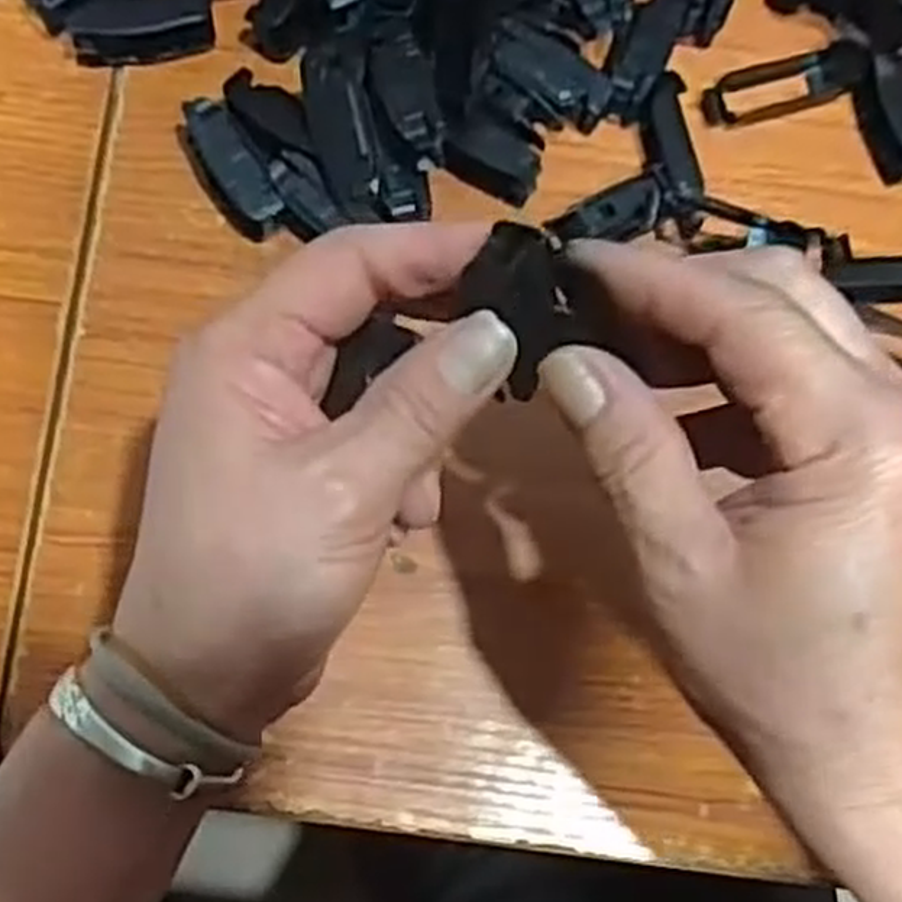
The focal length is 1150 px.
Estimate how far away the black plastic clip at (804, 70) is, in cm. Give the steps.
Edges: (699, 109), (871, 58)
True size: about 6.4 cm
Size in the image = sqrt((871 - 699)^2 + (109 - 58)^2) = 179 px
Depth = focal length * true size / size in the image = 1150 * 6.4 / 179 = 41.1 cm
